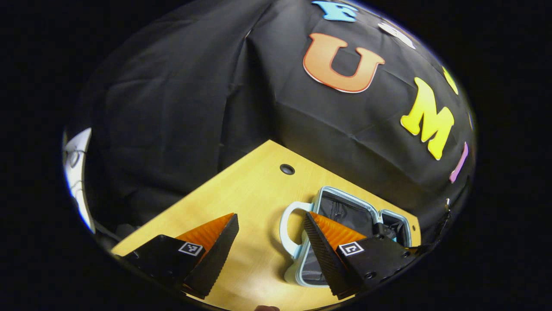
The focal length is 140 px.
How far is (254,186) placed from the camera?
1.013 ft

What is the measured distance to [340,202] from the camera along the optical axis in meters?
0.303

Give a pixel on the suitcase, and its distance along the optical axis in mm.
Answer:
(345, 196), 307 mm

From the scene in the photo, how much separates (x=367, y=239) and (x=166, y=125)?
582 mm

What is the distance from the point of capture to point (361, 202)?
30.2 centimetres

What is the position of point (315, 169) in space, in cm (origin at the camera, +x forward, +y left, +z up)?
(47.3, -14.2, -5.2)

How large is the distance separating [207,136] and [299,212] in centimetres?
45.1

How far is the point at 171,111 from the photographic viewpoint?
0.348m

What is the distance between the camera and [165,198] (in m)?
0.454

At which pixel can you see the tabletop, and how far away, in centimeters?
(241, 190), 28.6 centimeters

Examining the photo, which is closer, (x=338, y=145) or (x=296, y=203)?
(x=296, y=203)

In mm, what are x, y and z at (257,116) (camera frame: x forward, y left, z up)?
(515, 72, 183)

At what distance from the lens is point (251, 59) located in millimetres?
374

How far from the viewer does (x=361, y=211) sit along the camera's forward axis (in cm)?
29.1

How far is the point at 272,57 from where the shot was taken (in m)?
0.359

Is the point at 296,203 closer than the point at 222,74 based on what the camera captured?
Yes

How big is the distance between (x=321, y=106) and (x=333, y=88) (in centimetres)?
8.5

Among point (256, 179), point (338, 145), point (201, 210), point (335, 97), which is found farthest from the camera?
point (338, 145)

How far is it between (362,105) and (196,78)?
56.7 cm
